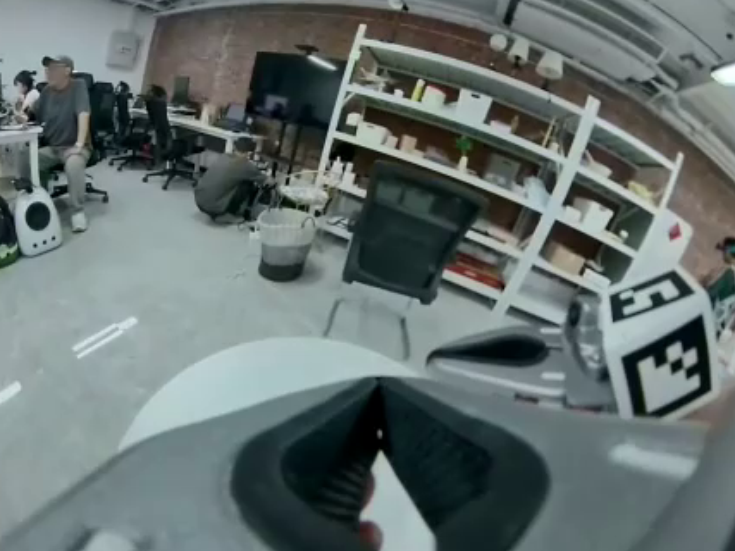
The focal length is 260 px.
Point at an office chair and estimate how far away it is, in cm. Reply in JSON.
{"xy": [401, 245], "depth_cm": 111.1}
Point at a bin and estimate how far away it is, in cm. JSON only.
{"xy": [281, 245], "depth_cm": 152.0}
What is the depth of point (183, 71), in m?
2.82
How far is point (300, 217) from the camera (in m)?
1.83
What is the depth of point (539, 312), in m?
1.99
